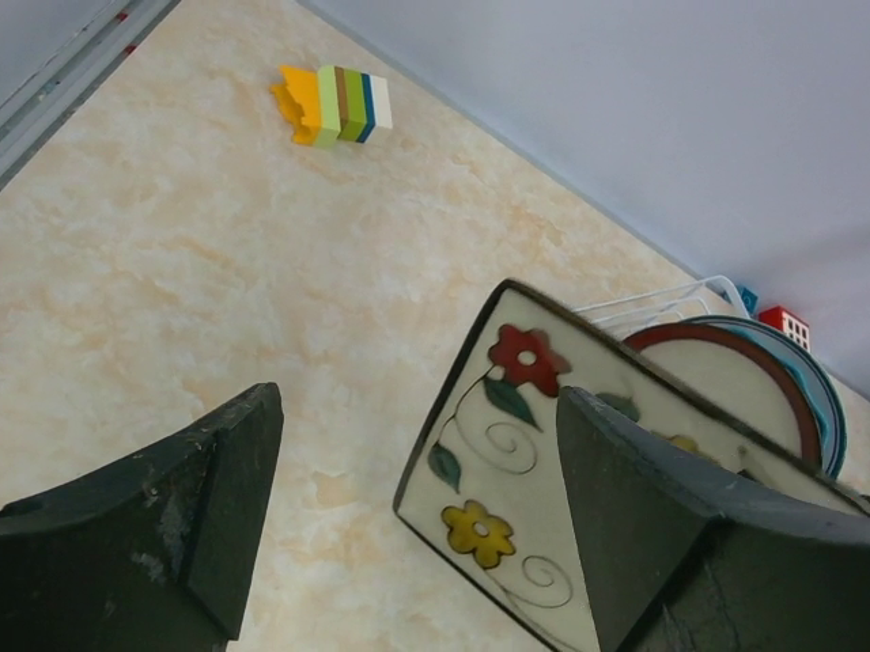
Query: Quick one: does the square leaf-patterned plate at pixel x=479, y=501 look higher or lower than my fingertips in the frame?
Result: lower
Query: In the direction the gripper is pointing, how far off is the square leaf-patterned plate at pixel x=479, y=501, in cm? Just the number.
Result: 6.2
